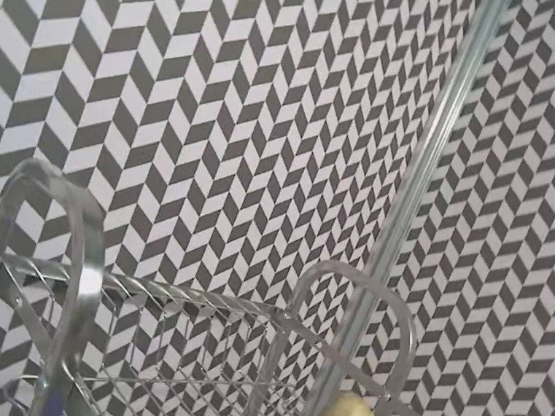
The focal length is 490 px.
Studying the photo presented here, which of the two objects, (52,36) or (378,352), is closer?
(52,36)

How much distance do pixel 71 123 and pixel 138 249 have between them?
0.145 metres

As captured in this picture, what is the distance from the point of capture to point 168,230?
0.530m

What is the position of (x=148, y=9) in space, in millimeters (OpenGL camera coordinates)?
(-109, 157, -430)

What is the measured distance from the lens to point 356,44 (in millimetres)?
614

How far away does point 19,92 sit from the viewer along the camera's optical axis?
0.387 metres

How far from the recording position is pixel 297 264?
0.689m

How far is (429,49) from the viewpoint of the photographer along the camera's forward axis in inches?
28.46

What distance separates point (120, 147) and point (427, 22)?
18.43 inches

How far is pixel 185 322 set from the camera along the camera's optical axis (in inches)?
23.70

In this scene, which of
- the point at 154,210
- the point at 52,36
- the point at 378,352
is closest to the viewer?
the point at 52,36

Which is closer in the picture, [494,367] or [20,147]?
[20,147]

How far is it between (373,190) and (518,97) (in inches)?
9.46

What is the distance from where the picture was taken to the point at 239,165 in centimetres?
55.8

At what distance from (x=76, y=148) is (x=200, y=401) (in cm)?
37.2

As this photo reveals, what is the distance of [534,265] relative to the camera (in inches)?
25.84

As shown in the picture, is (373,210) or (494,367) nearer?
(494,367)

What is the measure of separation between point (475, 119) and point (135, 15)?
0.533 metres

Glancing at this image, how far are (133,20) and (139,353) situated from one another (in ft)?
1.128

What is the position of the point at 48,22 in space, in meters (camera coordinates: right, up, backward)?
(-0.174, 0.131, -0.384)

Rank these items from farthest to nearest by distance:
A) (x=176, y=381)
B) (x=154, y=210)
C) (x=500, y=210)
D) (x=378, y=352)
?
(x=378, y=352) → (x=500, y=210) → (x=176, y=381) → (x=154, y=210)

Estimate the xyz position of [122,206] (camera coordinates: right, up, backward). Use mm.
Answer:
(-150, -1, -482)

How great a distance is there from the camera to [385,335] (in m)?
0.787
